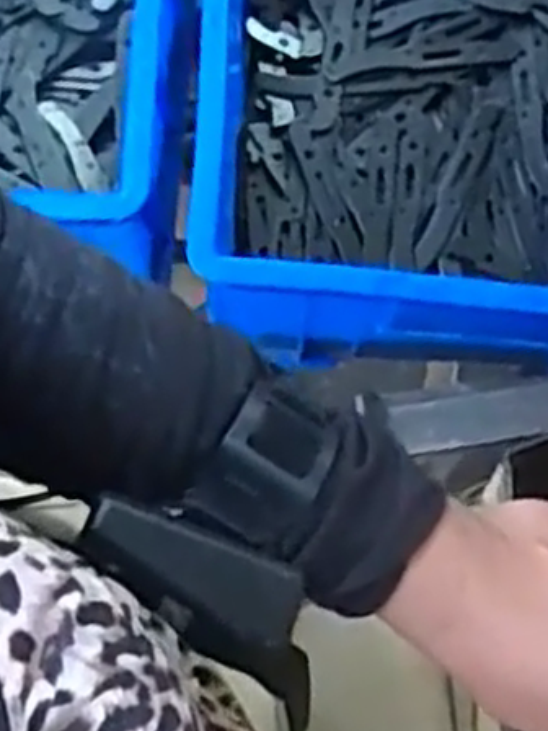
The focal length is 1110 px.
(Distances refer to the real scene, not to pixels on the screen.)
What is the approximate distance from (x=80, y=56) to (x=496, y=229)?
28.6cm

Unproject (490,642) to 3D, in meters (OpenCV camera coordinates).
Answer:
(0.072, 0.091, 0.372)

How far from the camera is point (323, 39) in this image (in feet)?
2.26

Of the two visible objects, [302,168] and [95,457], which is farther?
[302,168]

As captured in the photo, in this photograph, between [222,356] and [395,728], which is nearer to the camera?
[222,356]

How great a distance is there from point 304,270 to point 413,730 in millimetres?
221

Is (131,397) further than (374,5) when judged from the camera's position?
No

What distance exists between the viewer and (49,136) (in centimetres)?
68.1

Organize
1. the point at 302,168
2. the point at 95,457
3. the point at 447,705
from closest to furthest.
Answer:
the point at 95,457 → the point at 447,705 → the point at 302,168

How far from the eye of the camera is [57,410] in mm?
334

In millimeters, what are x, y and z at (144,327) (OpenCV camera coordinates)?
(-40, -12, 349)

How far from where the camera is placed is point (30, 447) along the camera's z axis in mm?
332

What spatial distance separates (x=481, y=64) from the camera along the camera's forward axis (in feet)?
2.26

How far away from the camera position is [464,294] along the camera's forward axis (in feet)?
1.77

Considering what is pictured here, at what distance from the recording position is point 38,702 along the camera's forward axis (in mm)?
207

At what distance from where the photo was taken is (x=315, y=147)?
2.216 feet

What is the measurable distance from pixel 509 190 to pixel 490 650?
360 mm

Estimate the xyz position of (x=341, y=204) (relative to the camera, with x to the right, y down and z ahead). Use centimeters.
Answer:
(4.1, -9.8, 66.9)

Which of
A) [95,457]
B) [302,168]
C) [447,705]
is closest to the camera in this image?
[95,457]

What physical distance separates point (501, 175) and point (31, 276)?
404mm

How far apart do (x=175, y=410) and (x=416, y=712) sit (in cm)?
24.7

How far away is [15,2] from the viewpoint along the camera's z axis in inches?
27.42

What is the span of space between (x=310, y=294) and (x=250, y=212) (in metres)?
0.14
